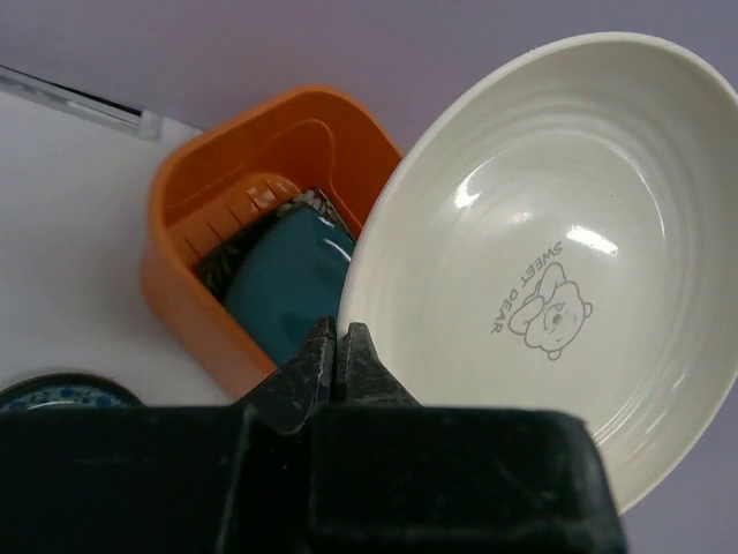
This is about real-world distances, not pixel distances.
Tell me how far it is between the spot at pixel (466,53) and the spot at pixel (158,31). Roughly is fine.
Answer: Straight line: 29 centimetres.
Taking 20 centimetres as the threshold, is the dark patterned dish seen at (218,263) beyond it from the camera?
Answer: yes
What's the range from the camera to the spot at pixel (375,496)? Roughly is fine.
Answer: Maybe 3 centimetres.
